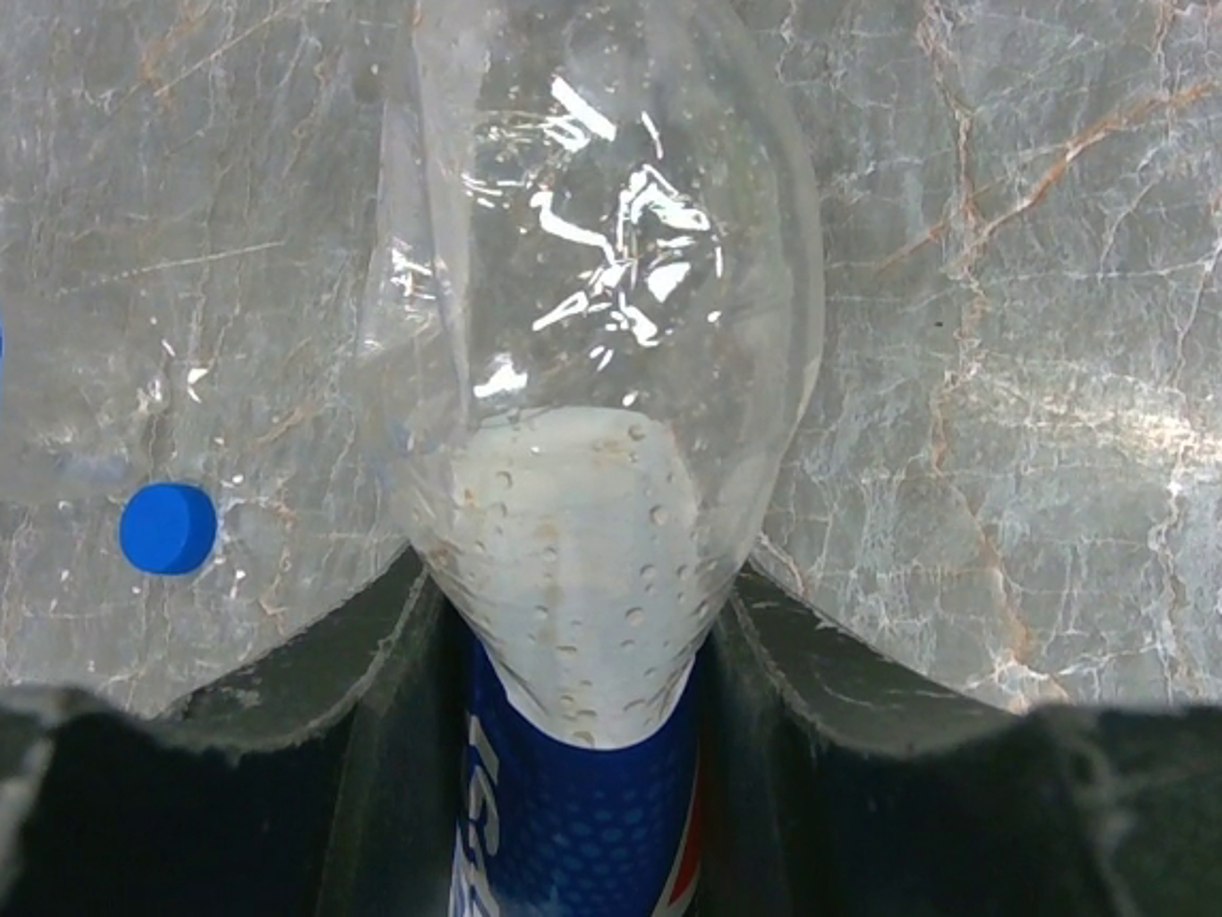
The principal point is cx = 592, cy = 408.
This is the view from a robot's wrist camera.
Input: Relative to the camera, where is the bottle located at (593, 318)? Axes are x right, y down, z forward; units are cm.
Output: (0.0, -0.8, 8.3)
